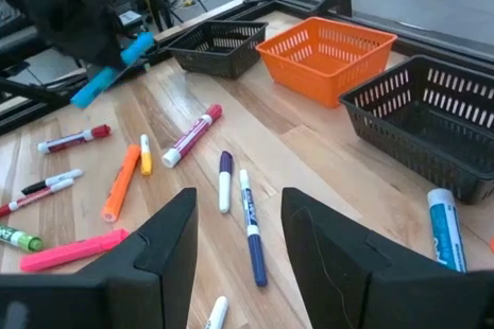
1. how far is the hand from the pink marker at <185, 143> at the finger tips
The gap from the gripper tips to the pink marker at <185, 143> is around 336 mm.
2. need to line the fingers up with the pink highlighter, which way, left or right?
Relative to the end effector, the pink highlighter falls on the left.
3. In which direction and by how much should the end effector translate sideways to align with the light blue marker at <440, 196>?
The lateral offset of the light blue marker at <440, 196> from the gripper fingertips is 178 mm right.
4. Would the pink highlighter remain out ahead of the end effector after it moves 300 mm forward?
No
5. In the approach direction, what's the distance between the fingertips and the light blue marker at <440, 196>?
To be level with the light blue marker at <440, 196>, the gripper must still advance 148 mm.
